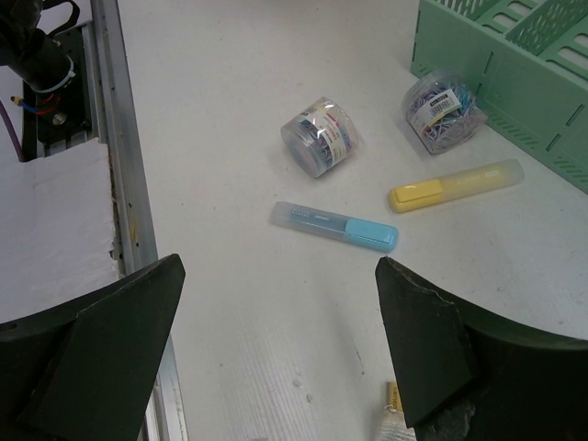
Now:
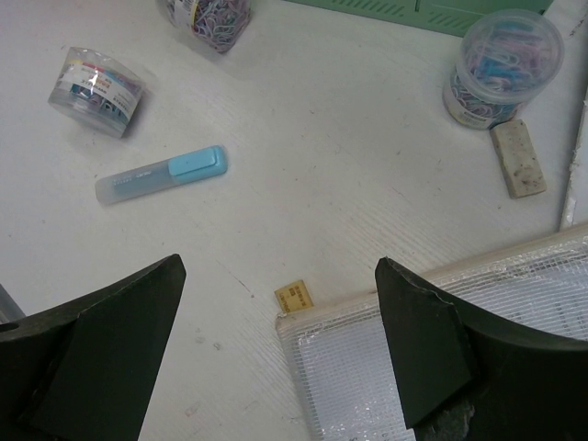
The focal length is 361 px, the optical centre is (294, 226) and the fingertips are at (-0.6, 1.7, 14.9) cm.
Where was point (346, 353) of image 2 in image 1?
out of view
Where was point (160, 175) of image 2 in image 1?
[334, 226]
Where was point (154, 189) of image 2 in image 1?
[321, 233]
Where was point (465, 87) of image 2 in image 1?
out of view
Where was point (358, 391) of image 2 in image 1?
out of view
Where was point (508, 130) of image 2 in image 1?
out of view
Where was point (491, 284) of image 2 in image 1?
out of view
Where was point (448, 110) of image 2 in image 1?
out of view
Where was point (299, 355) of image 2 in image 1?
out of view
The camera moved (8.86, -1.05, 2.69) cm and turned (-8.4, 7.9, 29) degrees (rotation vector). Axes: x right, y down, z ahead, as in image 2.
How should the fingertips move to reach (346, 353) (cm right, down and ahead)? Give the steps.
Match in image 1: out of view, so can't triangulate
Depth ≈ 24.9 cm
Right of the camera = (x - centre x) × depth / focal length = (346 - 294) × 24.9 / 361 = 3.6 cm
Down from the camera = (y - centre y) × depth / focal length = (353 - 226) × 24.9 / 361 = 8.8 cm
Offset = (right, down, depth) - fingertips = (3.6, 8.8, 24.9) - (-0.6, 1.7, 14.9) = (4.2, 7.1, 10.0) cm
Would the fingertips close on that exact spot? no
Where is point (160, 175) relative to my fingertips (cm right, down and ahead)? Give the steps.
Match in image 1: (334, 226)
Lens distortion: small
With the camera's turn undone = (334, 226) rotated by (8.4, -7.9, -29) degrees = (268, 168)
Disparity in x = 268 - 160 = 108 px
Pixels from centre = 268 - 294 = -26 px
Depth = (focal length × move right - pixels from centre × move ahead) / disparity = (361 × 8.86 - (-26) × 2.69) / 108 = (3198.46 - (-69.94)) / 108 = 3268.4 / 108 = 30.3 cm
Right of the camera = (x - centre x) × depth / focal length = (160 - 294) × 30.3 / 361 = -11.2 cm
Down from the camera = (y - centre y) × depth / focal length = (175 - 226) × 30.3 / 361 = -4.3 cm
Offset = (right, down, depth) - fingertips = (-11.2, -4.3, 30.3) - (-0.6, 1.7, 14.9) = (-10.6, -6.0, 15.4) cm
Would the fingertips close on that exact spot? no
